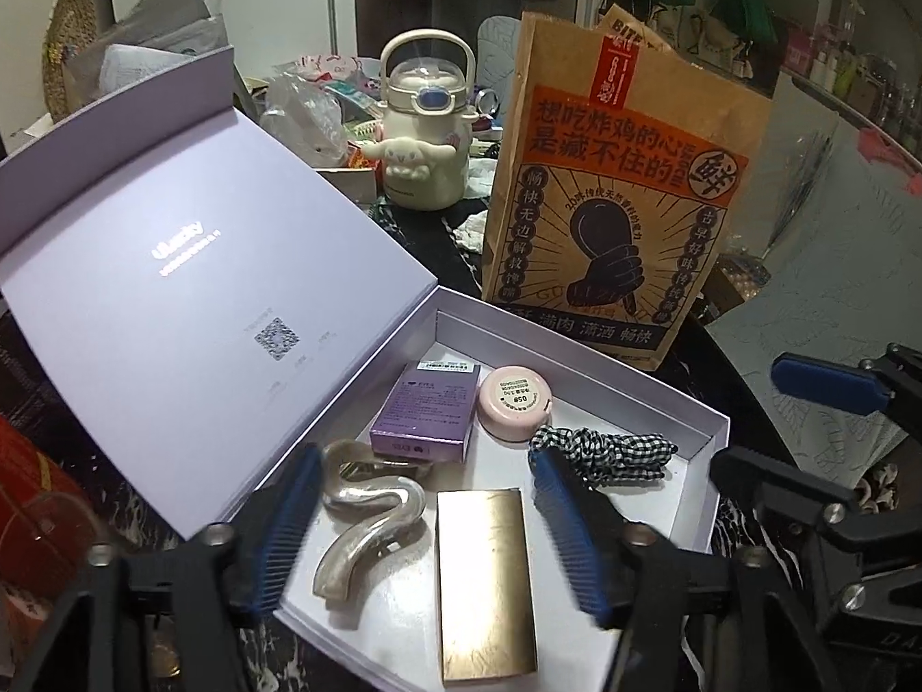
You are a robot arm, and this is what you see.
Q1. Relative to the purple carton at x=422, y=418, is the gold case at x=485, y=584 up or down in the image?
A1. down

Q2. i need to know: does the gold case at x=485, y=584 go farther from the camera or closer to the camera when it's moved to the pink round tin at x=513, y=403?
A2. farther

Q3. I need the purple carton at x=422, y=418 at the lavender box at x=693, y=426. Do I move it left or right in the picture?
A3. right

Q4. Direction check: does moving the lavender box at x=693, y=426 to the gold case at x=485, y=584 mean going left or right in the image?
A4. left

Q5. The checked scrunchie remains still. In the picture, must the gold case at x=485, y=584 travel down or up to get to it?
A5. up

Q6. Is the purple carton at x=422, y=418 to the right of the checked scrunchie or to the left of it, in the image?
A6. left

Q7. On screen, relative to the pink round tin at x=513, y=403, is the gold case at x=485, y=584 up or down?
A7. down

